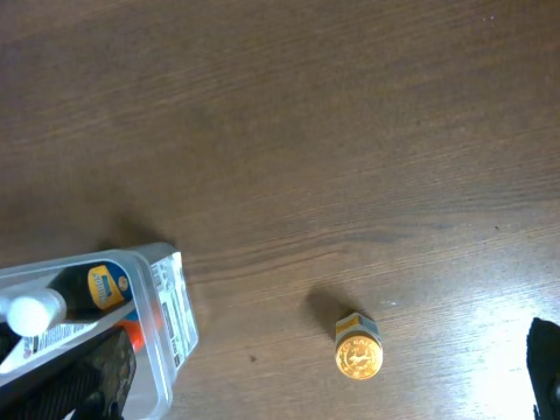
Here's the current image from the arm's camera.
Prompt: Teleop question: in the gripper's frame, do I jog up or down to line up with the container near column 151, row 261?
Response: To aim directly at the container near column 151, row 261, the end effector must shift, in its own frame, down.

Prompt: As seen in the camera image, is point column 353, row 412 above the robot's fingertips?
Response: No.

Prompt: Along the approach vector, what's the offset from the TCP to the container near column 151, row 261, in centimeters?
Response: Roughly 18.2 cm ahead of the tips.

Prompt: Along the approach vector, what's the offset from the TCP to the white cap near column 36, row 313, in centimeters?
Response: Roughly 13.0 cm ahead of the tips.

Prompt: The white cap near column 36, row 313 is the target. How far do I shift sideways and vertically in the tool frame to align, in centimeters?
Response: The gripper should go 19.1 cm left and 10.0 cm down.

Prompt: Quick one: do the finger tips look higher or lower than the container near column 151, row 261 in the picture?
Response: In the picture, the finger tips appear lower than the container near column 151, row 261.

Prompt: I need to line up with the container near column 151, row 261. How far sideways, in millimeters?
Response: Looks like 131 mm left.

